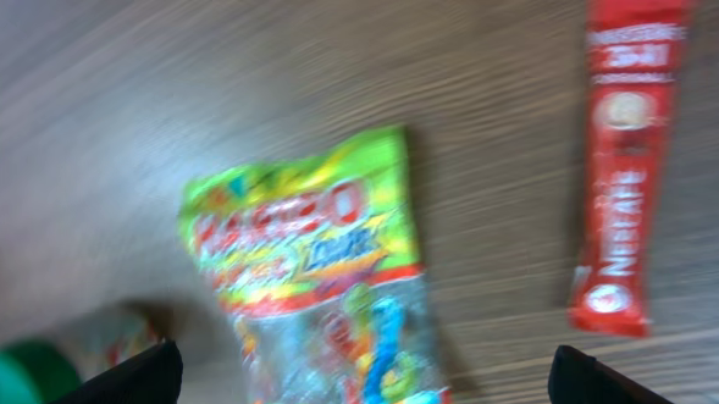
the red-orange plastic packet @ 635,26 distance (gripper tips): 18.3 cm
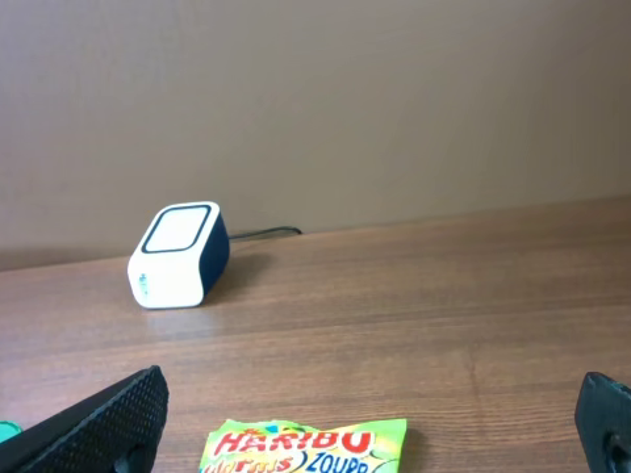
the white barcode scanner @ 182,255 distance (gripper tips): 44.3 cm
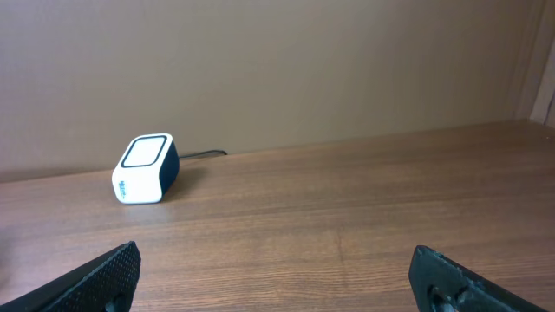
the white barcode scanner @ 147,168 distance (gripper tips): 44.4 cm
